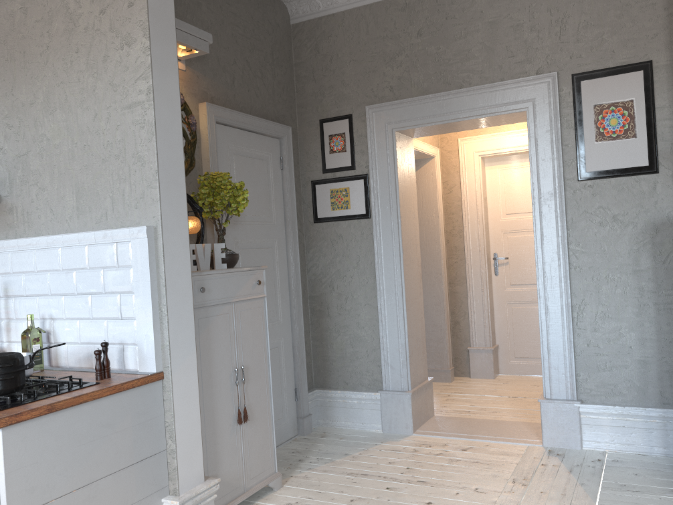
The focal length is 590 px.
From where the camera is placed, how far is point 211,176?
335 centimetres

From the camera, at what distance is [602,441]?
3.65 meters

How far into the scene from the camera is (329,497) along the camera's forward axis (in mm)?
3264

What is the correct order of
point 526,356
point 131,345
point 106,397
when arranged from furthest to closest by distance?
1. point 526,356
2. point 131,345
3. point 106,397

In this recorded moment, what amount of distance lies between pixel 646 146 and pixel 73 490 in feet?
11.4

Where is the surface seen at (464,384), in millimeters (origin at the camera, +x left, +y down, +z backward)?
(-1228, 1263, -5629)

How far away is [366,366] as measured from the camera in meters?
4.44

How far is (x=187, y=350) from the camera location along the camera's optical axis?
9.21ft

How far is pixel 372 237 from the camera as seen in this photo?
438 centimetres

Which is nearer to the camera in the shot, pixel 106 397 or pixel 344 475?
pixel 106 397

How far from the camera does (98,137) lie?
9.43 ft

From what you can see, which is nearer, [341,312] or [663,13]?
[663,13]

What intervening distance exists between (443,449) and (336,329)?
121 centimetres

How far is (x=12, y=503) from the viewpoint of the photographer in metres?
2.10

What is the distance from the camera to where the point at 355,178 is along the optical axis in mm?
4424

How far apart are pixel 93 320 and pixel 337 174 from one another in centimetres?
220

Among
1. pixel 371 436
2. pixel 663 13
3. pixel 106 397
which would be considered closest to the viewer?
pixel 106 397

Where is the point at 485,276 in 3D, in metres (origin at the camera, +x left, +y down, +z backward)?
(-1.47, 0.24, -5.79)

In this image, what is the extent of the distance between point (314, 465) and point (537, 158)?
243 cm

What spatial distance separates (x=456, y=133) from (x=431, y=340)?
208cm

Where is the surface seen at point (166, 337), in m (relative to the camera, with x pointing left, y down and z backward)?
(0.77, 0.38, -2.71)

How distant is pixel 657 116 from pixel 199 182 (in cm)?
270
